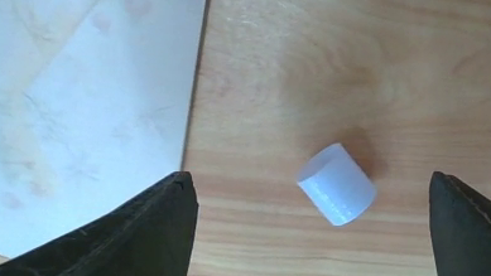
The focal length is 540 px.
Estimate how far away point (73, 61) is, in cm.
19.5
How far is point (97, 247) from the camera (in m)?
0.091
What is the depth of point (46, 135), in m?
0.210
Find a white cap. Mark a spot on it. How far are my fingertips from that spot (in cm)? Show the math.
Where the fingertips would meet: at (289, 188), depth ≈ 14.9 cm
White cap: at (333, 182), depth ≈ 17.7 cm
Forward = object depth − fingertip depth = 17.7 − 14.9 = 2.8 cm
Right of the fingertips ≈ 1.3 cm
Down from the fingertips ≈ 0.1 cm
Distance = √(forward² + right² + down²) = √(2.8² + 1.3² + 0.1²) = 3.1 cm
